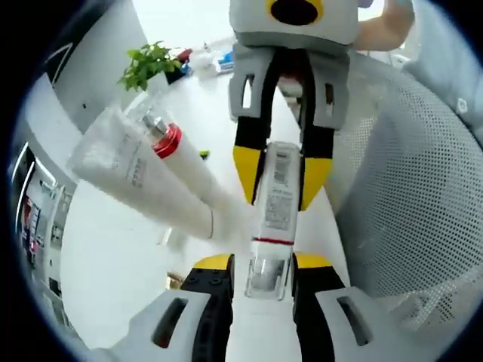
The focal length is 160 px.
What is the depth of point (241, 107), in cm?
10.2
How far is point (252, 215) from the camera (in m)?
0.207
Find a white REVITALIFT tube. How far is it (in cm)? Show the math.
Pixel: (279, 190)
Endpoints: (258, 218), (296, 223)
Size in pixels = sqrt((296 - 258)^2 + (223 - 218)^2) = 38 px
Actual size: about 2.4 cm
Distance = focal length * actual size / size in pixels = 160 * 2.4 / 38 = 10.1 cm
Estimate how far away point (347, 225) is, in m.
0.185
